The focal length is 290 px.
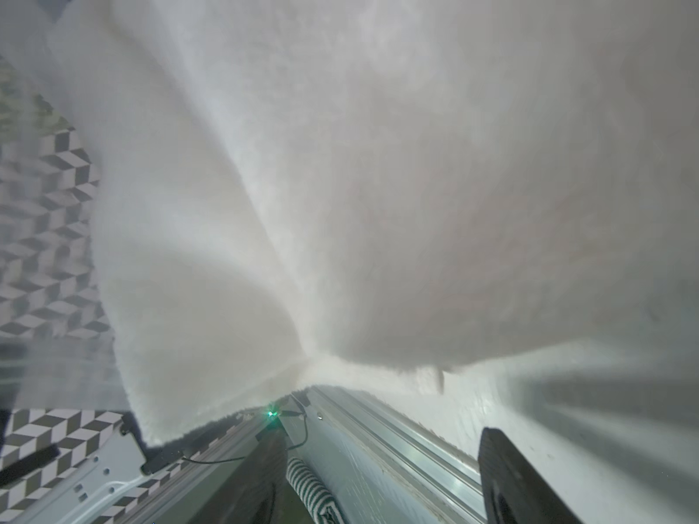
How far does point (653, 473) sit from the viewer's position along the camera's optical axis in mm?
70

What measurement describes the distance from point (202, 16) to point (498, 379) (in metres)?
0.123

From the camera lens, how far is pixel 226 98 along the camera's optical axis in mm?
69

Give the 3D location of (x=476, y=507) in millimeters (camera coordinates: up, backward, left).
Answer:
(-109, -139, -60)

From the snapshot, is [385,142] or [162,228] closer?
[385,142]

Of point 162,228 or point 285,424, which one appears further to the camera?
point 285,424

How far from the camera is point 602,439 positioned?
7.5 centimetres

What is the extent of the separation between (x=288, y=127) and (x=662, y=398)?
96 mm

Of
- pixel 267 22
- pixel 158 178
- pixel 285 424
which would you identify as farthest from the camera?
pixel 285 424

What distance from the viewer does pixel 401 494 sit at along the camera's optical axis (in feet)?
0.662

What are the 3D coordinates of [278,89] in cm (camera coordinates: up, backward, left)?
(3.6, -6.6, 1.6)

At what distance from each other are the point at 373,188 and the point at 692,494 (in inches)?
3.73

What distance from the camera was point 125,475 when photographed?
0.994 ft

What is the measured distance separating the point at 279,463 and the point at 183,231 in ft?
0.266

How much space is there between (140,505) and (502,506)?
2.064 ft

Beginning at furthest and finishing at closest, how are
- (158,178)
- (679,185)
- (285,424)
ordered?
(285,424)
(158,178)
(679,185)

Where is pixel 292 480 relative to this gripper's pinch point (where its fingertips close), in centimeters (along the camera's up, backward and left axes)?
(-26.8, -36.4, 9.4)

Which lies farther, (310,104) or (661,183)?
(310,104)

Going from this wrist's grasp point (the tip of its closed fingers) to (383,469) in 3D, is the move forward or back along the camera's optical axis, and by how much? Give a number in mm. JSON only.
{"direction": "forward", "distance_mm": 111}

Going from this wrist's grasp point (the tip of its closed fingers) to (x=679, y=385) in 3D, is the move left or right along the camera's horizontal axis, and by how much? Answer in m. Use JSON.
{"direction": "right", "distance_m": 0.061}

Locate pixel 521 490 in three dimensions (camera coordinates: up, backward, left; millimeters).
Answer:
(-48, -66, -39)

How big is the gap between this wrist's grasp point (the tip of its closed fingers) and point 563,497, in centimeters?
6.8

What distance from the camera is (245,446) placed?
1.784 ft

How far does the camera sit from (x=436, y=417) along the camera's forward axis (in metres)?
0.130

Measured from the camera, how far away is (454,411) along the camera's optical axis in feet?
0.389

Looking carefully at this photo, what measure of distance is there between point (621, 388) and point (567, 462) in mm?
36

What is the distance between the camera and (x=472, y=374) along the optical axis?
0.329ft
